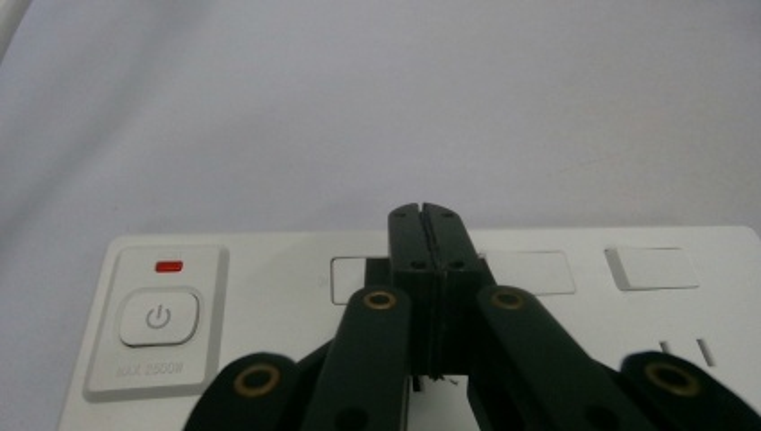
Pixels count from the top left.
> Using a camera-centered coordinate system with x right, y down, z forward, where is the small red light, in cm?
(-5.7, 1.3, 10.4)
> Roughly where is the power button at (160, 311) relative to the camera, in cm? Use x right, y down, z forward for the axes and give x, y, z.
(-5.6, 2.4, 9.8)
